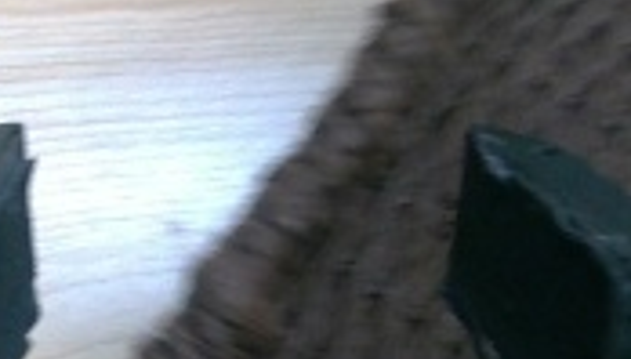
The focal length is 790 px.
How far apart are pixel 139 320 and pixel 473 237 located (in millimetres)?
113

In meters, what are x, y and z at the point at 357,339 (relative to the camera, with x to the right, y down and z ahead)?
(0.010, 0.040, 0.200)

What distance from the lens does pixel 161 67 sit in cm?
21.2

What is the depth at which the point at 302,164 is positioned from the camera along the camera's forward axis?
210mm

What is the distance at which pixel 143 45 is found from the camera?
0.699 ft

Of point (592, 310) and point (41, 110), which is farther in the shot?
point (41, 110)

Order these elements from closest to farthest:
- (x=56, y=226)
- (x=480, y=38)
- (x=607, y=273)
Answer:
(x=607, y=273) → (x=56, y=226) → (x=480, y=38)

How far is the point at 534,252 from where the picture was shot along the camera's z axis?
0.09m

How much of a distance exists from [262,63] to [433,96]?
47 millimetres

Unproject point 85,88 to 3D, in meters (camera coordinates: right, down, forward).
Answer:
(-0.063, -0.025, 0.207)

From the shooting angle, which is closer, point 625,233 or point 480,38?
point 625,233

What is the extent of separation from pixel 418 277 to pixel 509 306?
0.11m

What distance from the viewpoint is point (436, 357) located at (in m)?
0.20

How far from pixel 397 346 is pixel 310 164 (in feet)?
0.17

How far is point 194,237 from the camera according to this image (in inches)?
7.94

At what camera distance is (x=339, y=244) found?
0.21m

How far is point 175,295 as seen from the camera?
0.645ft

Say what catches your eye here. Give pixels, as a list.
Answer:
- basket [549,125]
